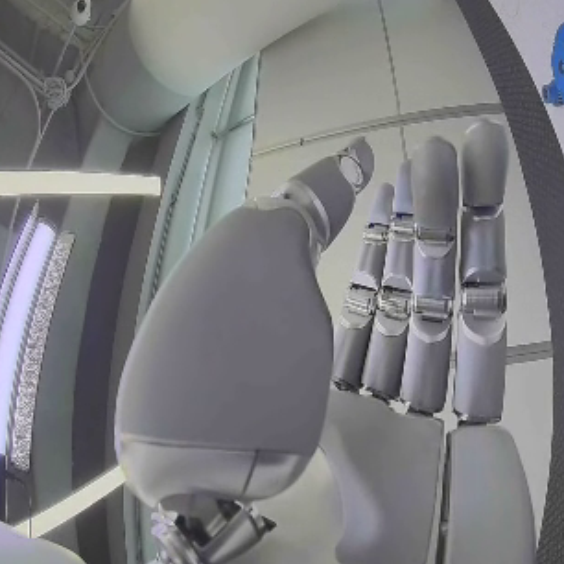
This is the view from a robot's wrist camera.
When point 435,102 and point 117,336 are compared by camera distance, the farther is point 117,336.
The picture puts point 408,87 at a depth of 3.1 ft.
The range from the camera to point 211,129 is 6.0 ft.
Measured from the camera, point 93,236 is 5.0 ft away.
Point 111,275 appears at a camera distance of 5.3 ft.
